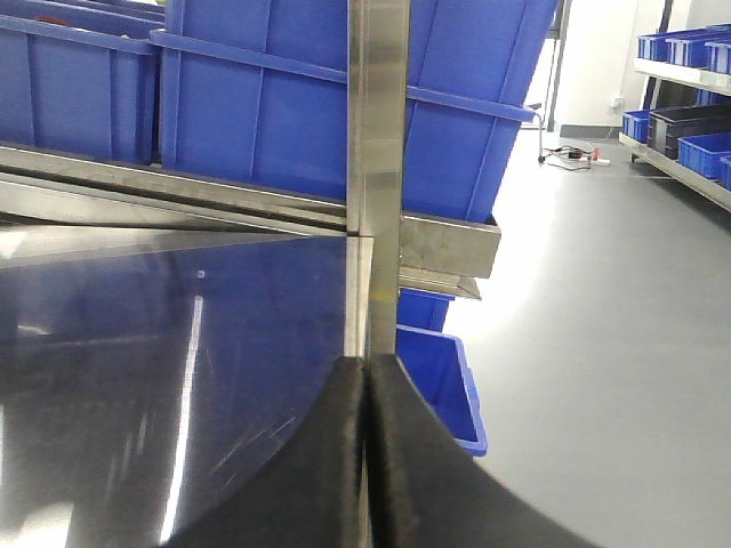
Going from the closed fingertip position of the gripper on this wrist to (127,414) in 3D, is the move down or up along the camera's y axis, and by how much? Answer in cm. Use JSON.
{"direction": "down", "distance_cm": 7.2}

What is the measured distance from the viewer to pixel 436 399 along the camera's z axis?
1.23 m

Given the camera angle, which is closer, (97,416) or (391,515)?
(391,515)

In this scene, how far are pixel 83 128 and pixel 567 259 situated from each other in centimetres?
226.3

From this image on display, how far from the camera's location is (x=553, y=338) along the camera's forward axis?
6.444ft

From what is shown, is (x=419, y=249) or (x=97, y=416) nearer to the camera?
(x=97, y=416)

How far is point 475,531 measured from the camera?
61 millimetres

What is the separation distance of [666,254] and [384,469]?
9.569 feet

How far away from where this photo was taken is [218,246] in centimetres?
63.5

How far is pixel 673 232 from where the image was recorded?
2893mm

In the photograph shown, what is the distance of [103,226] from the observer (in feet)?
2.29

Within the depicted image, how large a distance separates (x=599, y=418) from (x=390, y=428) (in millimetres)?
1684

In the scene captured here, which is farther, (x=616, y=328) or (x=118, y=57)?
(x=616, y=328)

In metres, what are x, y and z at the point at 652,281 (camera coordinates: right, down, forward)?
(1.204, 0.112, 2.389)

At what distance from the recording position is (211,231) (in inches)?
27.22

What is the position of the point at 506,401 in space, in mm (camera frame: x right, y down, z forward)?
(409, 425, 1645)

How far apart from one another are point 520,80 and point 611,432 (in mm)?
1183

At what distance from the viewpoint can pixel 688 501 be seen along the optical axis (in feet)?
4.26

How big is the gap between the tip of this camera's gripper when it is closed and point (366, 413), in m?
0.02

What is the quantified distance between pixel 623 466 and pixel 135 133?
133.8cm

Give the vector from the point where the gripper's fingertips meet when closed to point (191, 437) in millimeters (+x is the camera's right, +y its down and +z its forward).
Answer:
(-106, 81, 226)

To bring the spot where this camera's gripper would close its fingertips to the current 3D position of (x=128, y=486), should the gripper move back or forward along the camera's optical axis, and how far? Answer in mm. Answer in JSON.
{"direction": "forward", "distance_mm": 188}

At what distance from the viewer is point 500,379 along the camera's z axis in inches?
68.38

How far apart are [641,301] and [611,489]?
107.3 cm

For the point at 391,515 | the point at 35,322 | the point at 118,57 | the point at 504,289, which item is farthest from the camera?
the point at 504,289

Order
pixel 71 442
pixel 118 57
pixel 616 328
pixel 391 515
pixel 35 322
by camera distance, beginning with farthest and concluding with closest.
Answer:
pixel 616 328, pixel 118 57, pixel 35 322, pixel 71 442, pixel 391 515

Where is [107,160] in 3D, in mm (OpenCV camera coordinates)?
(-325, -120, 721)
